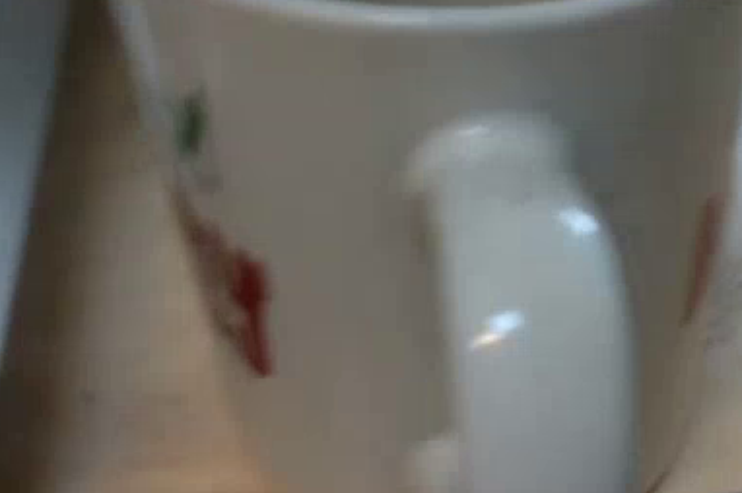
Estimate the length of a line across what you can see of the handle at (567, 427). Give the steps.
Actual span ≈ 1.7 cm
Opposite edges: (455, 428), (633, 427)
Apparent span = sqrt((633 - 455)^2 + (428 - 427)^2) = 178 px
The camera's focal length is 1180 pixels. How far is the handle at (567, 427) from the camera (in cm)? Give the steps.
Depth = focal length * actual span / apparent span = 1180 * 1.7 / 178 = 11.3 cm
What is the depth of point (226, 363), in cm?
17.5
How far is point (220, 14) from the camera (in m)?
0.117
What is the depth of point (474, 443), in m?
0.106
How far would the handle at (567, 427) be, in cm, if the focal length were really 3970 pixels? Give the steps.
Depth = focal length * actual span / apparent span = 3970 * 1.7 / 178 = 37.9 cm
